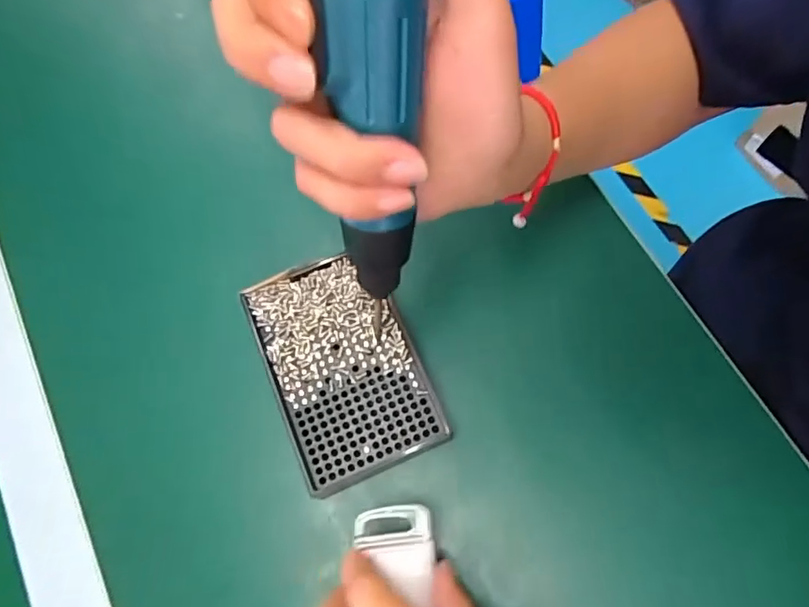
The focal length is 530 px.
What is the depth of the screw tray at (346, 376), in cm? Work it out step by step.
Endpoints: (302, 267), (384, 470)
True size ≈ 14.1 cm
Size in the image = √((384 − 302)² + (470 − 267)²) = 219 px
Depth = focal length × true size ÷ size in the image = 530 × 14.1 ÷ 219 = 34.1 cm
